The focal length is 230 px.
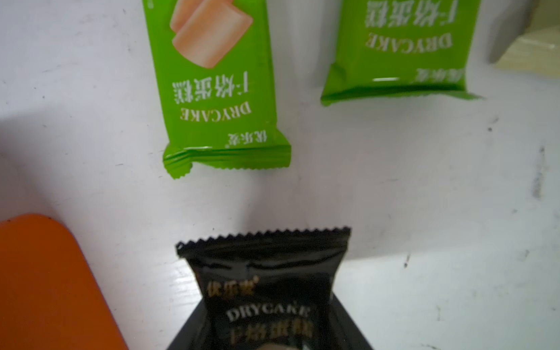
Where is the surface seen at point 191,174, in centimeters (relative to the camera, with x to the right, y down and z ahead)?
(-4.1, 0.0, 10.2)

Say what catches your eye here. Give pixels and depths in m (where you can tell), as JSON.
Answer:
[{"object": "pale yellow packet", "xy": [552, 54]}, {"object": "glossy black packet", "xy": [268, 296], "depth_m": 0.068}]

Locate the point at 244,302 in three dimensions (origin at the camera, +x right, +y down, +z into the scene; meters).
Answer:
(-0.011, 0.036, 0.068)

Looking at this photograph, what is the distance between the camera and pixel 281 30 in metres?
0.09

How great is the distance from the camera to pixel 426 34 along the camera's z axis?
0.08m

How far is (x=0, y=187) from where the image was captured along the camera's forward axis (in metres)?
0.10

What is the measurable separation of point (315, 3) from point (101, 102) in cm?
9.9

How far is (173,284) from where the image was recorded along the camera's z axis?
0.12m

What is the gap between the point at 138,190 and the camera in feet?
0.34

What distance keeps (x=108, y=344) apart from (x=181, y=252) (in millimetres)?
97

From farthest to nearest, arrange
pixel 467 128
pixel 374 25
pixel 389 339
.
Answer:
pixel 389 339
pixel 467 128
pixel 374 25

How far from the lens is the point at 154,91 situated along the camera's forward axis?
95mm

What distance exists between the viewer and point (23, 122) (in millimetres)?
96

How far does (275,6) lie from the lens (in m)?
0.09

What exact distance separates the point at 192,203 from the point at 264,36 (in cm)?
7.3

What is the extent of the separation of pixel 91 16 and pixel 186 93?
2.14 inches

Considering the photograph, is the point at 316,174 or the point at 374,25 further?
the point at 316,174

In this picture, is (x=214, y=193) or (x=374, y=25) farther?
(x=214, y=193)
